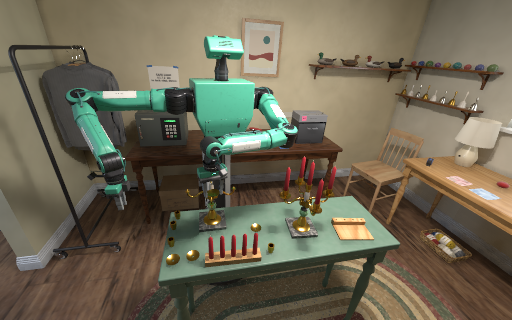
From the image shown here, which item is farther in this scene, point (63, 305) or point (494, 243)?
point (494, 243)

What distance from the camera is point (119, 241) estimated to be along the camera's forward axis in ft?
6.444

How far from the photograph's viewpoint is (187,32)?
6.792ft

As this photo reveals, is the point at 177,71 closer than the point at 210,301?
No

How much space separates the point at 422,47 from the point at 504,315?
261.4 centimetres

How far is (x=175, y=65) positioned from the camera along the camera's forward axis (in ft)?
7.119

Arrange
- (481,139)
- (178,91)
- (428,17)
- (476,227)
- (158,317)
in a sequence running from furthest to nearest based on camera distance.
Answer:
1. (428,17)
2. (476,227)
3. (481,139)
4. (158,317)
5. (178,91)

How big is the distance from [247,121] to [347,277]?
1.492m

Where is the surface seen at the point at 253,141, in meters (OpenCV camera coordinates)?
(-0.010, -0.074, 0.877)

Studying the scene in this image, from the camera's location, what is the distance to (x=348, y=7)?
227.3cm

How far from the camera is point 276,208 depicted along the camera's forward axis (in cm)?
124.5

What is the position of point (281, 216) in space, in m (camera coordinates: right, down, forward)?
(0.138, 0.305, 1.187)

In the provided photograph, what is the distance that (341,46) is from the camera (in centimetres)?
243.3

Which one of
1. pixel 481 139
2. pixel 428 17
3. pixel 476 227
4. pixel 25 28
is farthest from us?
pixel 428 17

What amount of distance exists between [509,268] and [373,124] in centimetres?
188.4

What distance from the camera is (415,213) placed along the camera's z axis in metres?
2.568

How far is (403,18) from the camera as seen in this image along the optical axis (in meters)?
2.443

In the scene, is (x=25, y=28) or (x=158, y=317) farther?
(x=25, y=28)

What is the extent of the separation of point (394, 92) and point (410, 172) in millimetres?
1303

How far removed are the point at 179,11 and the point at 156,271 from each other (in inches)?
88.02

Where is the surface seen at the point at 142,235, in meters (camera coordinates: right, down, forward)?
(-1.055, 0.701, 2.041)

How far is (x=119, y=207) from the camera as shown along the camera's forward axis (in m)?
0.940

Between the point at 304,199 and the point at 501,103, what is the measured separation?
2.188m
